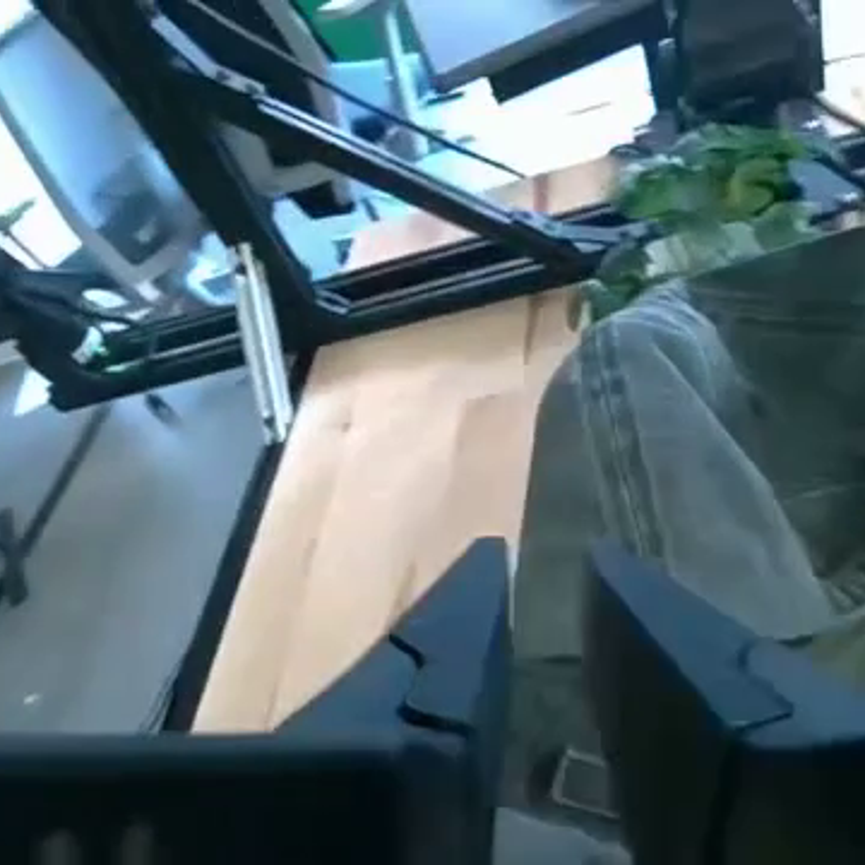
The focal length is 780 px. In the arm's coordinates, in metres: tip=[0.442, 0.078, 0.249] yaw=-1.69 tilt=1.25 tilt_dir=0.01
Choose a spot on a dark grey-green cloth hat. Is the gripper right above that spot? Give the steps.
Dark grey-green cloth hat: at (827, 457)
Going straight down, the gripper lands: below the image
Error right in the image ≈ 0.068 m
Error up in the image ≈ 0.138 m
Image right, in the arm's axes = (cos(yaw), sin(yaw)) = (cos(-1.69), sin(-1.69)) = (-0.119, -0.993)
Image up, in the arm's axes = (-sin(yaw), cos(yaw)) = (0.993, -0.119)
Move = error right · image right + error up · image up = 0.068 · (-0.119, -0.993) + 0.138 · (0.993, -0.119) = (0.129, -0.084) m
Target = tip + move = (0.442, 0.078) + (0.129, -0.084) = (0.571, -0.006) m
Length of the move = √(0.129² + (-0.084)²) = 0.154 m
Lined up (within 0.02 m)? 0.154 ≥ 0.02, so no
